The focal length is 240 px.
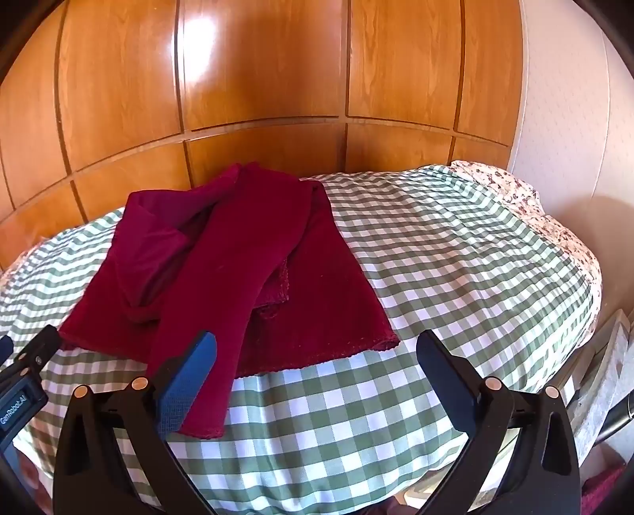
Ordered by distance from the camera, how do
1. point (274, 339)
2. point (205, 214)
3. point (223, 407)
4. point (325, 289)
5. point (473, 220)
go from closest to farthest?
point (223, 407)
point (274, 339)
point (325, 289)
point (205, 214)
point (473, 220)

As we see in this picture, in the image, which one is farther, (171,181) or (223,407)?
(171,181)

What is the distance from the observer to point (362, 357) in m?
0.22

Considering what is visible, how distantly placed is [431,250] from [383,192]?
201 millimetres

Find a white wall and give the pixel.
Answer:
(562, 99)

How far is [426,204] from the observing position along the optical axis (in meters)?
0.48

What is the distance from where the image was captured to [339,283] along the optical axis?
0.883ft

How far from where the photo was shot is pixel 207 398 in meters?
0.15

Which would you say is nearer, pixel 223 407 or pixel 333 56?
pixel 223 407

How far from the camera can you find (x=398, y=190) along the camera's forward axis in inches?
19.85

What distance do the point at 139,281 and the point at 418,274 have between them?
1.177 ft

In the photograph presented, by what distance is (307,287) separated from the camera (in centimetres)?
27.1

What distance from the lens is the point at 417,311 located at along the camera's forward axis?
25.9cm

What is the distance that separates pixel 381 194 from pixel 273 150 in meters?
0.28

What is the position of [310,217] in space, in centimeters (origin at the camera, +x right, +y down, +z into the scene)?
(-1.2, -7.6, 38.2)

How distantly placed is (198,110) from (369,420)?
2.056 feet

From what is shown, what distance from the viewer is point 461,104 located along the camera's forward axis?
0.52m

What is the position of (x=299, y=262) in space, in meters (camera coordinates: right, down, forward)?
(-0.024, -0.004, 0.305)
